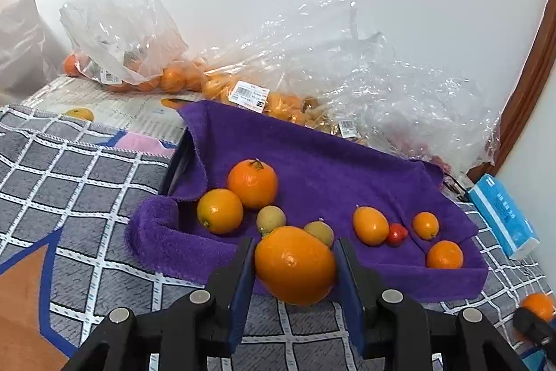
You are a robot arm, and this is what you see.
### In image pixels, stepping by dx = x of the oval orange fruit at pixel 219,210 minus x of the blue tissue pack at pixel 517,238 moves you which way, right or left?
Left.

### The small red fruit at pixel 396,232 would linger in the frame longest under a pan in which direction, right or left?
Right.

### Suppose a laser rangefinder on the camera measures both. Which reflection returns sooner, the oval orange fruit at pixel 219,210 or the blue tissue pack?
The oval orange fruit.

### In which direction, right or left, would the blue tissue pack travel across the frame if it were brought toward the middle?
Left.

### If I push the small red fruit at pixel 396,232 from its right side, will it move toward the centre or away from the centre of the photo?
Toward the centre.

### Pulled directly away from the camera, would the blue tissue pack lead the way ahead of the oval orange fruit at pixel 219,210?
Yes.

